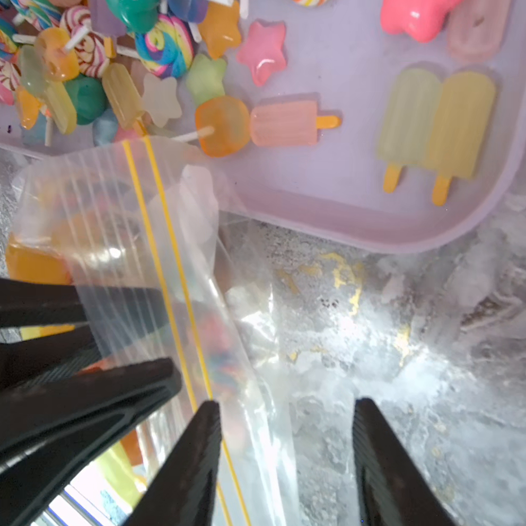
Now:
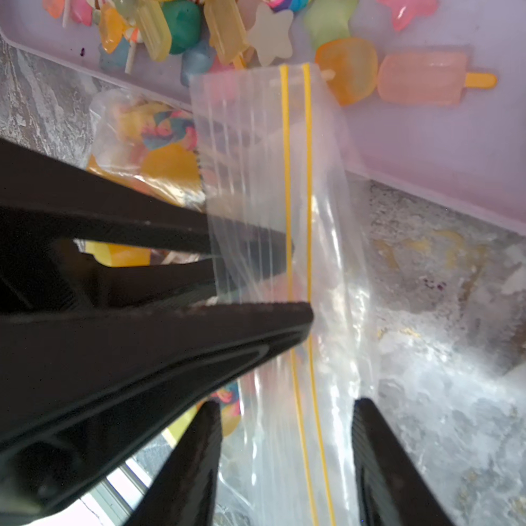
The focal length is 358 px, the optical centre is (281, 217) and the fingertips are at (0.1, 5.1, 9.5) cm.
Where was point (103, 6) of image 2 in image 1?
[17, 87]
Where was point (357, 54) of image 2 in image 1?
[231, 109]
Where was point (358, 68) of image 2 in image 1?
[233, 121]
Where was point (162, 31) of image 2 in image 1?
[67, 107]
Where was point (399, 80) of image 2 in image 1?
[267, 127]
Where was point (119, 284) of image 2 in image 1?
[13, 360]
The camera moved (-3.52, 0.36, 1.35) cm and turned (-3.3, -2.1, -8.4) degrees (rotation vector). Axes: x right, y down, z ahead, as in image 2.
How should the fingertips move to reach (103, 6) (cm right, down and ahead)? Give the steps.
Match in image 1: (17, 87)
Lens distortion: small
Without the rotation = (17, 87) rotated by (3.3, 2.1, 8.4) degrees = (53, 30)
Parallax in x = 53 - 103 = -50 px
Pixels from centre = 53 - 281 = -228 px
Depth = (focal length · move right - pixels from centre · move ahead) / parallax = (358 · (-3.52) - (-228) · 1.35) / (-50) = (-1260.16 - (-307.8)) / (-50) = -952.36 / (-50) = 19.0 cm
Right of the camera ≈ -9.5 cm
Down from the camera ≈ -10.5 cm
Offset = (right, down, depth) - fingertips = (-9.5, -10.5, 19.0) - (0.1, 5.1, 9.5) = (-9.6, -15.6, 9.5) cm
Between the fingers? no
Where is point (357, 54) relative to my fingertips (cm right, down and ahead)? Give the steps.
Match in image 1: (231, 109)
Lens distortion: small
Without the rotation = (231, 109) rotated by (3.3, 2.1, 8.4) degrees = (261, 81)
Parallax in x = 261 - 357 = -96 px
Pixels from centre = 261 - 281 = -20 px
Depth = (focal length · move right - pixels from centre · move ahead) / parallax = (358 · (-3.52) - (-20) · 1.35) / (-96) = (-1260.16 - (-27)) / (-96) = -1233.16 / (-96) = 12.8 cm
Right of the camera ≈ 2.7 cm
Down from the camera ≈ -5.4 cm
Offset = (right, down, depth) - fingertips = (2.7, -5.4, 12.8) - (0.1, 5.1, 9.5) = (2.6, -10.5, 3.3) cm
Between the fingers? no
